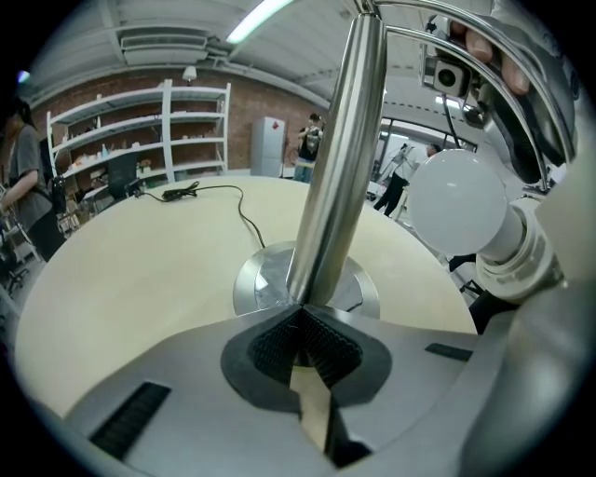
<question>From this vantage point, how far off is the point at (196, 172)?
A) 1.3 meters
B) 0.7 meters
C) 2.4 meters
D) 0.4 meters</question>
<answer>C)</answer>
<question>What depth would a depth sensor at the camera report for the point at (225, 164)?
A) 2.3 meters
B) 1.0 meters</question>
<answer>A)</answer>
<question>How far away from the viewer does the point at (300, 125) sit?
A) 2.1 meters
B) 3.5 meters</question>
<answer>B)</answer>
